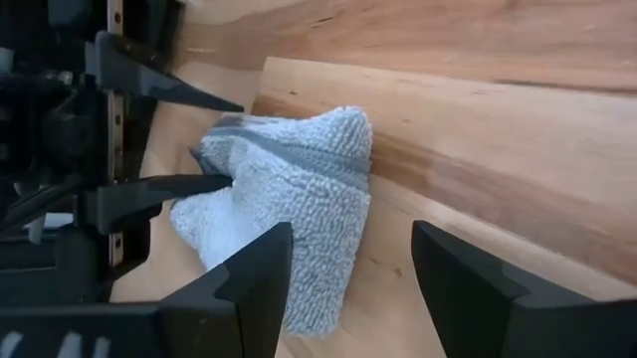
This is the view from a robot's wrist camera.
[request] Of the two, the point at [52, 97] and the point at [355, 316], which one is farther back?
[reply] point at [52, 97]
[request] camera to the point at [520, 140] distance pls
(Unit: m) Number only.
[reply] 0.096
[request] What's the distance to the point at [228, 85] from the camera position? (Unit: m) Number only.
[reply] 0.250
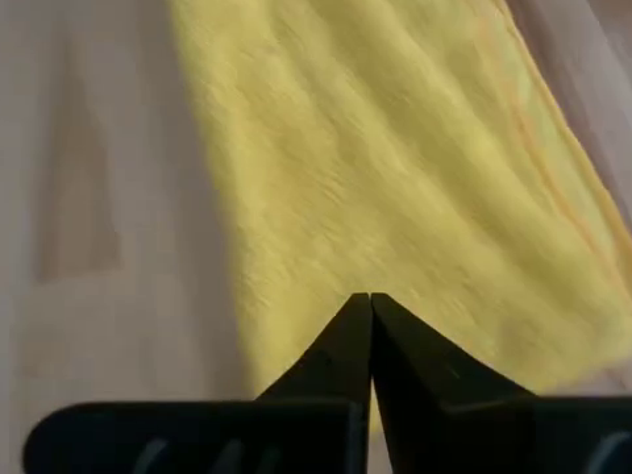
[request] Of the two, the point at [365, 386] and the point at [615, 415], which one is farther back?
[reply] point at [365, 386]
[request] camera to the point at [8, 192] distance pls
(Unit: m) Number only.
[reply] 0.157
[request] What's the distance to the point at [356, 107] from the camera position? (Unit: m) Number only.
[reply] 0.172
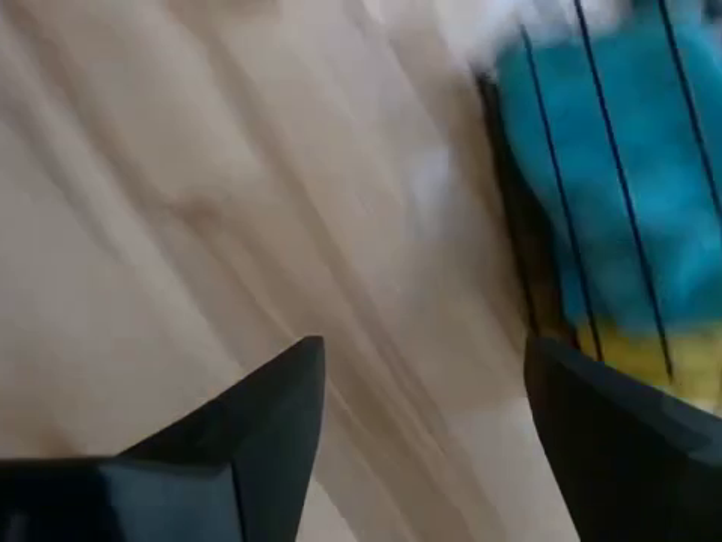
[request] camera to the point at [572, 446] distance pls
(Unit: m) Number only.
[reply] 0.082
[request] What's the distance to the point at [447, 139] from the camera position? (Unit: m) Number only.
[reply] 0.229
